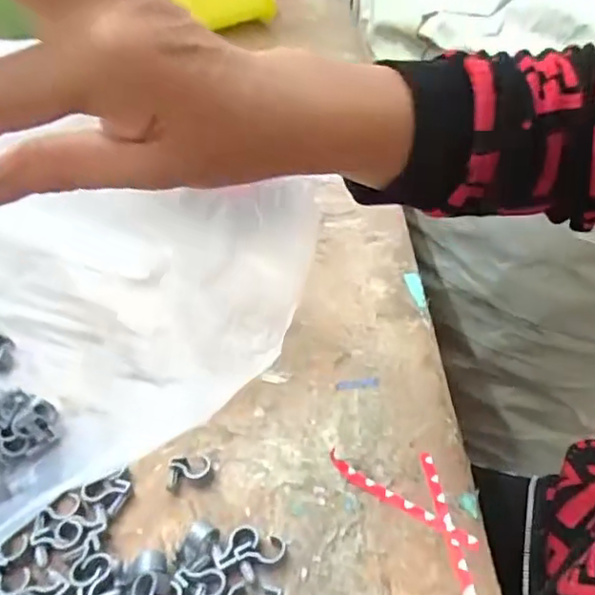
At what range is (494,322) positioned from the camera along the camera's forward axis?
0.621m

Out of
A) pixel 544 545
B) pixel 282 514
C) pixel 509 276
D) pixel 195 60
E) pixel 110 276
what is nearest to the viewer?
pixel 195 60

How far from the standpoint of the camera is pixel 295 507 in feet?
1.063

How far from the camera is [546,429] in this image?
668 millimetres

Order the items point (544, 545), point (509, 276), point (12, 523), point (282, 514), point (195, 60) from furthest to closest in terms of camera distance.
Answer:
1. point (509, 276)
2. point (544, 545)
3. point (282, 514)
4. point (12, 523)
5. point (195, 60)

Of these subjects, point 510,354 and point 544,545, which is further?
point 510,354

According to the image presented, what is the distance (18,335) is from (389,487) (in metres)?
0.289

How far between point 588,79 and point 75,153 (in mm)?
245

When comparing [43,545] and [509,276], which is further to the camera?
[509,276]

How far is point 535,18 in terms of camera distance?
49.5 centimetres

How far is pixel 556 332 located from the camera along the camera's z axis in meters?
0.582

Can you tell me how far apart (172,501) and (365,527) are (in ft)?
0.361

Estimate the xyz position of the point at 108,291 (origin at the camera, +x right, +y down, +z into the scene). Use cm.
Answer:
(-13.2, -0.4, 43.3)

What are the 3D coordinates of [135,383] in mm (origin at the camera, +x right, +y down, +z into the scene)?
(-103, 56, 392)

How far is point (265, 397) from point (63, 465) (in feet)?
0.400

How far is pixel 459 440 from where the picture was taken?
0.348 m

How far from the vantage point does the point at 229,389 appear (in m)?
0.366

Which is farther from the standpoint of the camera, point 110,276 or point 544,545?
point 110,276

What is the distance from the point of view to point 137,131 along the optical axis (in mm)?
206

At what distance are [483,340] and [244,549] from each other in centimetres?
42.3

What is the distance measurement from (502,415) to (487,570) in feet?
1.391

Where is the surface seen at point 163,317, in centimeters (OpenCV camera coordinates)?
(-9.0, 1.4, 41.0)

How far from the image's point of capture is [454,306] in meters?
0.651
